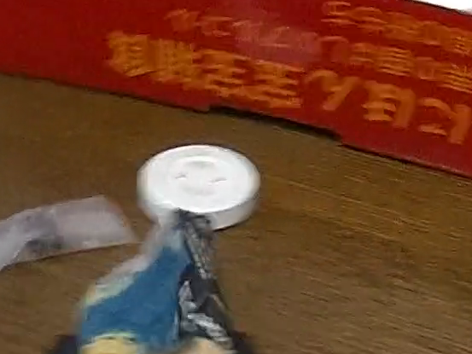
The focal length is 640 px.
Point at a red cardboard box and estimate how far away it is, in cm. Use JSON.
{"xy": [303, 72], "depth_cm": 24.3}
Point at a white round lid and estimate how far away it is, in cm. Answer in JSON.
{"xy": [198, 184], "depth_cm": 22.5}
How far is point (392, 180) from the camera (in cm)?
24.0
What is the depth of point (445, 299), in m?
0.189
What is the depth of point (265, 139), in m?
0.263
